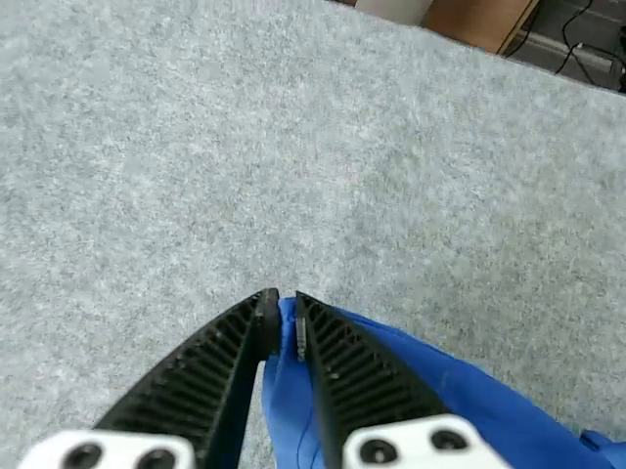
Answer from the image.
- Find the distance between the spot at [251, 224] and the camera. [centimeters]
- ~29.2 centimetres.
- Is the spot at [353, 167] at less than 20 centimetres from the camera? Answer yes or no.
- No.
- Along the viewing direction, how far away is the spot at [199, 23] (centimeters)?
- ~32.8 centimetres.
